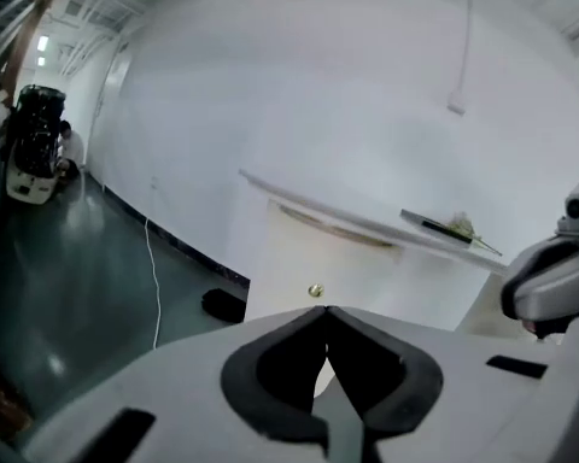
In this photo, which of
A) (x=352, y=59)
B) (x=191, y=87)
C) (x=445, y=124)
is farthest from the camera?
(x=191, y=87)

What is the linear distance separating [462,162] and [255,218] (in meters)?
1.093

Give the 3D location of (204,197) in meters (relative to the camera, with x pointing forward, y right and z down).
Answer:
(1.114, -0.537, -0.208)

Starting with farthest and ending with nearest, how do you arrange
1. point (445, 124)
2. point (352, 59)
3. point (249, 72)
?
point (249, 72) → point (352, 59) → point (445, 124)

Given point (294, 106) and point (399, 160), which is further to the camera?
point (294, 106)

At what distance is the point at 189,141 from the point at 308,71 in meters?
0.847

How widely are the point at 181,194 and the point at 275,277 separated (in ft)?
3.692

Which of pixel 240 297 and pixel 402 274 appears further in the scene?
pixel 240 297

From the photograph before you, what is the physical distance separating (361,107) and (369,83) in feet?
0.446

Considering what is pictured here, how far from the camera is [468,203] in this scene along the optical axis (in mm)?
596

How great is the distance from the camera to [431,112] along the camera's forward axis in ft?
1.869

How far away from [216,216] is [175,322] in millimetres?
619

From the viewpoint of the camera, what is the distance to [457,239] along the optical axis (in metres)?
0.333

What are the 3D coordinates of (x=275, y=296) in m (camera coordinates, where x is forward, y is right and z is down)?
(0.403, -0.033, 0.144)

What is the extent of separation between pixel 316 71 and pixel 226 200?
853mm

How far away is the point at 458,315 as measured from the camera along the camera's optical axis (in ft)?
2.326

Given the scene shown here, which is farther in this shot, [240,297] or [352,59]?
[240,297]

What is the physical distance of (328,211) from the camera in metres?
0.231

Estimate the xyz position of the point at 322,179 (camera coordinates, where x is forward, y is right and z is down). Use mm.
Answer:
(829, 153, -250)

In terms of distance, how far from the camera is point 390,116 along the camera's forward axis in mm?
649

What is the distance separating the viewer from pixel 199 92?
0.988 m

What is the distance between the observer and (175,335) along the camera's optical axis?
0.730 meters

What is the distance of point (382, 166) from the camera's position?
2.352ft
